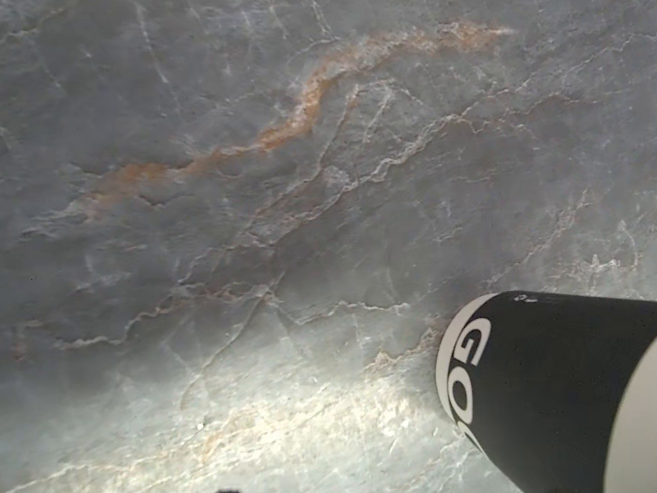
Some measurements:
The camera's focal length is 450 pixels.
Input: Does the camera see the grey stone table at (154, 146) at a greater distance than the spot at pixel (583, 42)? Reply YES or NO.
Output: NO
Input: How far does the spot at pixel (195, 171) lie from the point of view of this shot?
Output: approx. 15.5 cm
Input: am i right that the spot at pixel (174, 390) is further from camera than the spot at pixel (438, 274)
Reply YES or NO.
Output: NO
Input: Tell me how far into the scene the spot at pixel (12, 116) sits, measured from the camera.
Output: approx. 14.0 cm
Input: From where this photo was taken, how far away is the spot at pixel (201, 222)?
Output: approx. 15.6 cm
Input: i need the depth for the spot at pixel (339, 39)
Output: approx. 16.7 cm
